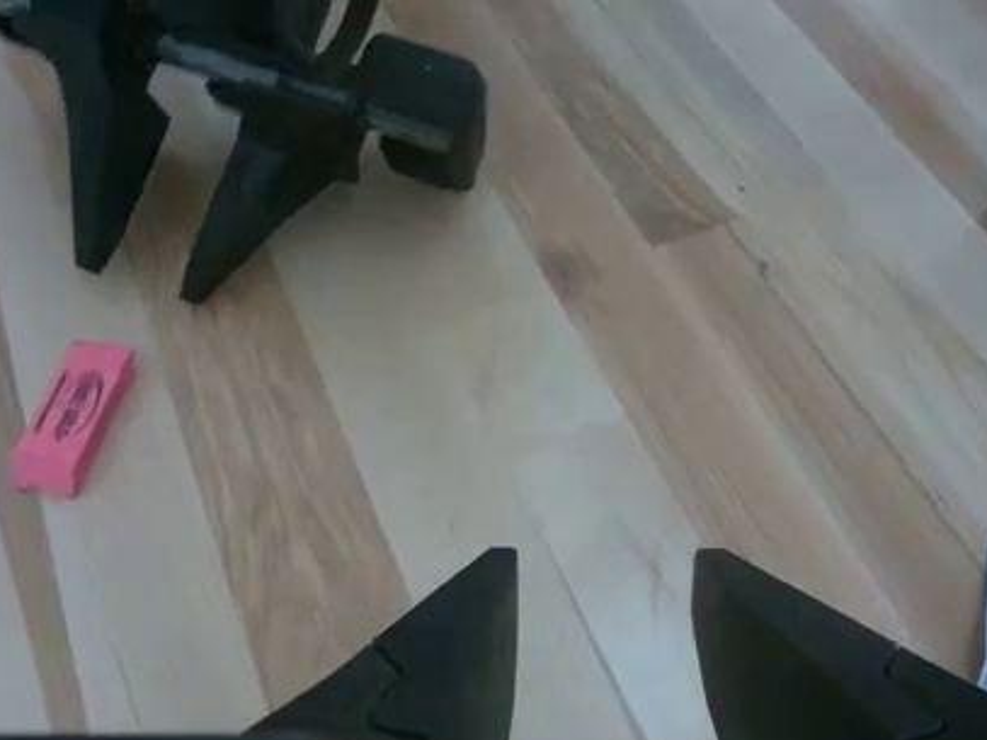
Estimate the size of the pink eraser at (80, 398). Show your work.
Physical size: about 4.9 cm
Edge pixels: (38, 489), (105, 346)
Size in the image = sqrt((105 - 38)^2 + (489 - 346)^2) = 158 px
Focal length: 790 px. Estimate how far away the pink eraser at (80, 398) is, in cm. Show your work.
Distance from the camera = focal length * physical size / size in the image = 790 * 4.9 / 158 = 24.5 cm
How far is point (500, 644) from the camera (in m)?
0.09
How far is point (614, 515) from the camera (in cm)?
24.5
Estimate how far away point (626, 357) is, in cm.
27.3
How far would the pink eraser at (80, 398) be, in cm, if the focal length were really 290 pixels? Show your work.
Distance from the camera = focal length * physical size / size in the image = 290 * 4.9 / 158 = 9.0 cm
